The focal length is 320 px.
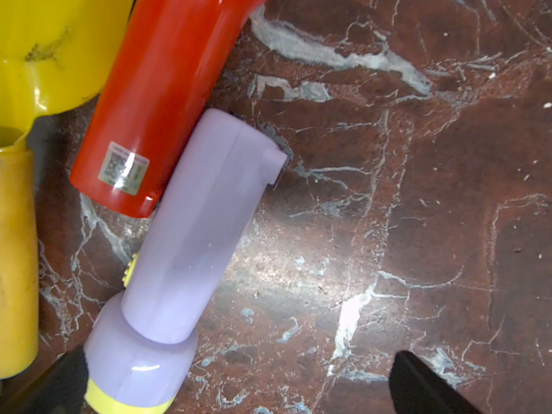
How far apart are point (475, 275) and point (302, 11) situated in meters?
0.15

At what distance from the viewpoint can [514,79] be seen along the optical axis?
15.6 centimetres

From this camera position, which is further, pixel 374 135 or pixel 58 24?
pixel 374 135

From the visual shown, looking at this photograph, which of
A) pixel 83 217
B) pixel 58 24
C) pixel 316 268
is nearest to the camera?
pixel 58 24

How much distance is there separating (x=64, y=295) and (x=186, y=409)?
0.298ft

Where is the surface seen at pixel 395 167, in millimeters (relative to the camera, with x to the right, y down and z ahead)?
(55, -18, 160)

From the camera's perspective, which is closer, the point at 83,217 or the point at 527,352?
the point at 83,217

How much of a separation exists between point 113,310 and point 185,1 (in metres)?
0.11

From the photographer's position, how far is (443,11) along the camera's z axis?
0.471 ft

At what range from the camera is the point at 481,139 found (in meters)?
0.16

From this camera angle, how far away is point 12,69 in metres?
0.10

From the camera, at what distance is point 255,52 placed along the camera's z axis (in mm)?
136

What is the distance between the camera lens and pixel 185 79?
0.11 metres

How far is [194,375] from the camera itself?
0.584 feet

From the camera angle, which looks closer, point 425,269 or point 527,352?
point 425,269

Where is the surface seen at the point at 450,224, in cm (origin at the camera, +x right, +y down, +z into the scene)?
(8.5, 0.7, 17.2)

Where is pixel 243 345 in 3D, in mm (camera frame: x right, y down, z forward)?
(-19, 69, 177)

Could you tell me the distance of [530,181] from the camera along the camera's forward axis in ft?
0.56

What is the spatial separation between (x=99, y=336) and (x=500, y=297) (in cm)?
19.8

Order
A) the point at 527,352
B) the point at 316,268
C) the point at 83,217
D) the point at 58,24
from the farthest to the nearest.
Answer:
1. the point at 527,352
2. the point at 316,268
3. the point at 83,217
4. the point at 58,24

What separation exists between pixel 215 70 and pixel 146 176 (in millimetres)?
45

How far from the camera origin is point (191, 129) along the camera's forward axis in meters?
0.12

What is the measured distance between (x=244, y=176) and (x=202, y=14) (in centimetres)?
5.3
